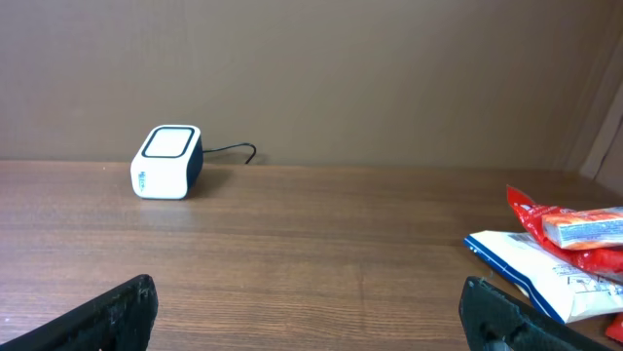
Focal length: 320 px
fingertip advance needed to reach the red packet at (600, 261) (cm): 16
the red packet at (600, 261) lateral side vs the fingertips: right
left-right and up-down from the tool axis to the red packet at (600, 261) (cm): 27 right, 12 down
